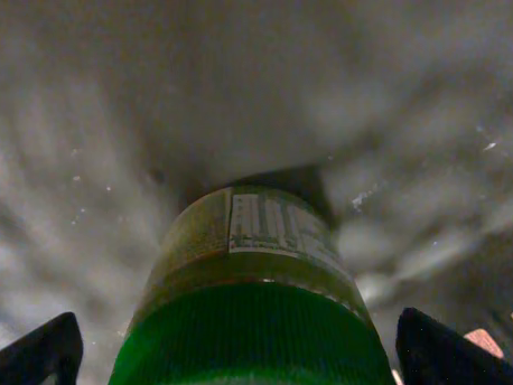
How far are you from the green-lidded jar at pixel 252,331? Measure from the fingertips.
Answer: approx. 1.1 inches
